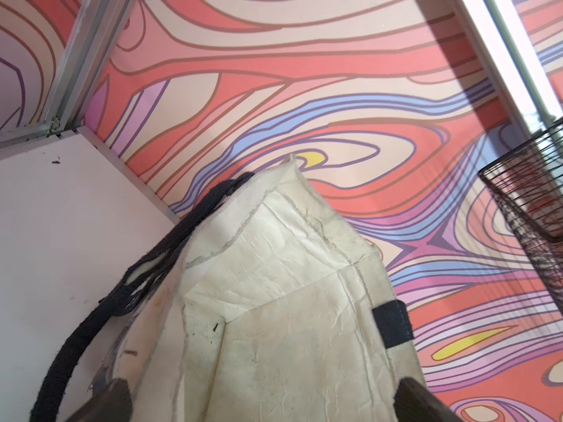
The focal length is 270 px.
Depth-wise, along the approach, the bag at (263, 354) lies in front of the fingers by 16.3 cm.
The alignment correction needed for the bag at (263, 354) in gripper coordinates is 0.4 cm right and 16.3 cm down.
